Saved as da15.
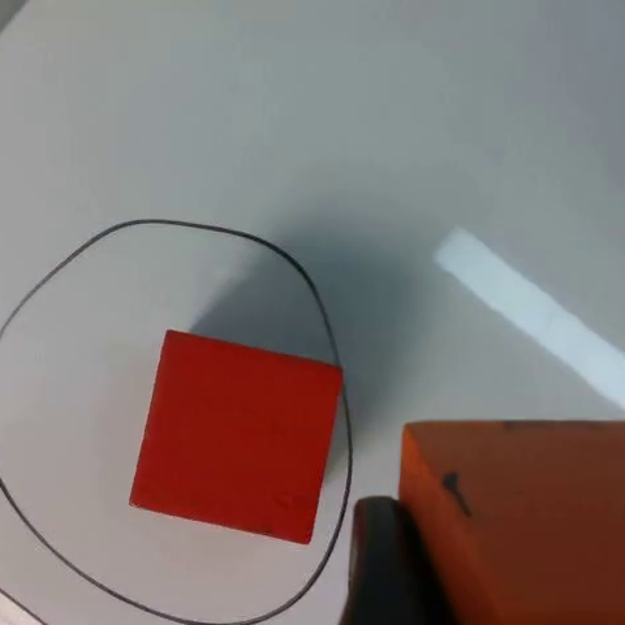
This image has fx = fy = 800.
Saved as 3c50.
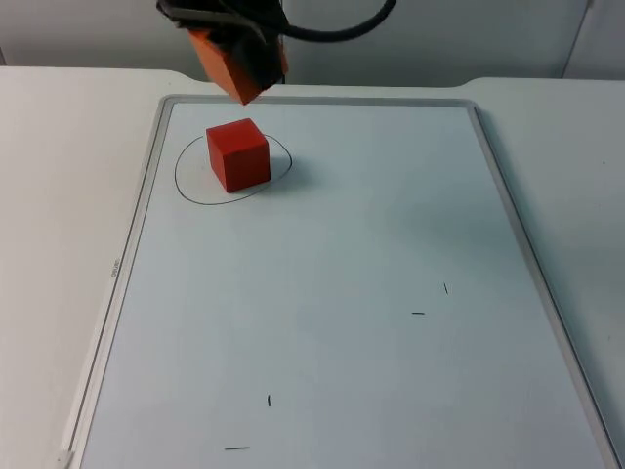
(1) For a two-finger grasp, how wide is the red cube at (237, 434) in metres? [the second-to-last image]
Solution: 0.050 meters
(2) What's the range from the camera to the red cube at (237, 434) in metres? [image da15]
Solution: 0.215 meters
